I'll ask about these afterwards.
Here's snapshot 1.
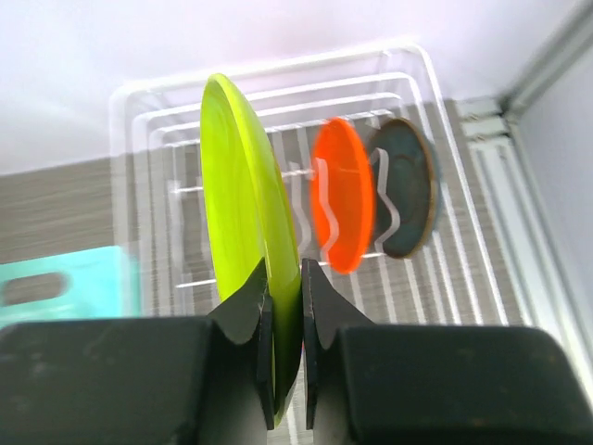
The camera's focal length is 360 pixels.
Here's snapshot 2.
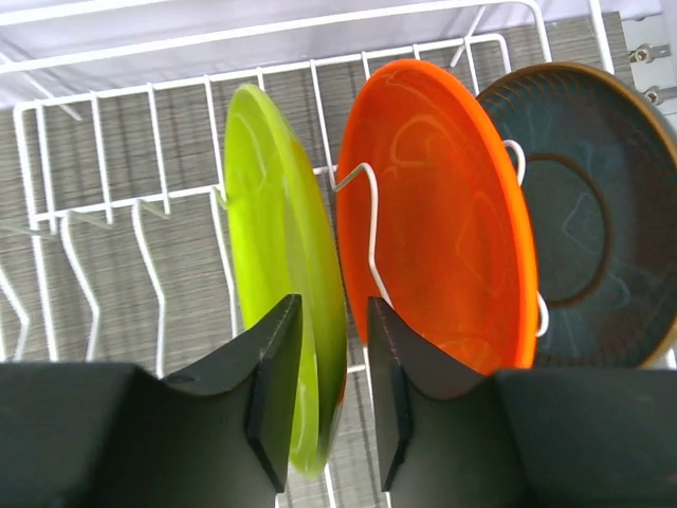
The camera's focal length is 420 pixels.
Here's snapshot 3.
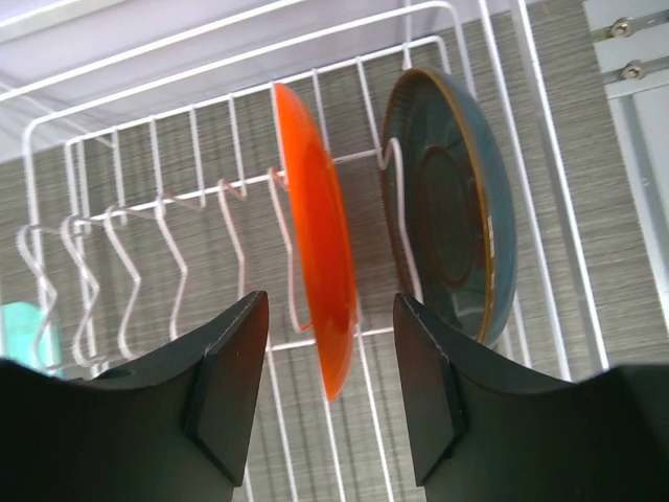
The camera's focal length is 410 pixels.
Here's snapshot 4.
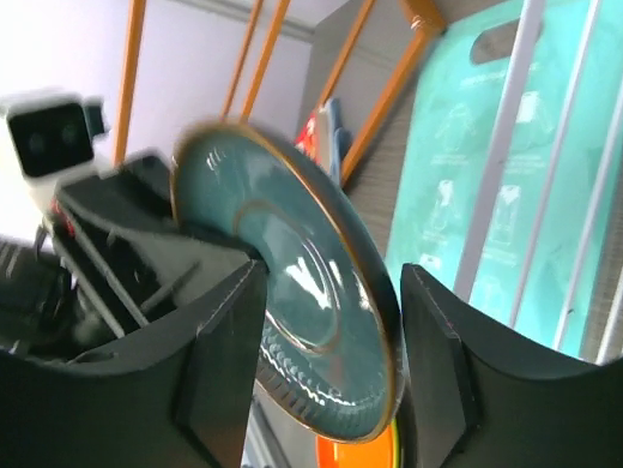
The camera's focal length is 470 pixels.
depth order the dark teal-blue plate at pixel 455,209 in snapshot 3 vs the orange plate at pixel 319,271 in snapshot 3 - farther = dark teal-blue plate
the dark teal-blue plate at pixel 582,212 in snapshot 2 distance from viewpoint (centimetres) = 16.4
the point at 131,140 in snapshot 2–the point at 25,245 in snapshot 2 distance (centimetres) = 8.7
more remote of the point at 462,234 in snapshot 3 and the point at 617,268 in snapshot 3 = point at 617,268 in snapshot 3
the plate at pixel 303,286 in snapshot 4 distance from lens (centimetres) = 18.7
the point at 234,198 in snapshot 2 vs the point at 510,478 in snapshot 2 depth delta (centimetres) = 18.3
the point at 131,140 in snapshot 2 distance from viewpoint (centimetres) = 24.4
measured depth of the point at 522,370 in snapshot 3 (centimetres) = 7.7
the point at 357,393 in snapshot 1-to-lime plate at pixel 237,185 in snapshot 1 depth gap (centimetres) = 16.9
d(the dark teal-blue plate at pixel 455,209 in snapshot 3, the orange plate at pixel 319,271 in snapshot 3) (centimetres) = 8.1
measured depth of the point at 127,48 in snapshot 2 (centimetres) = 20.2
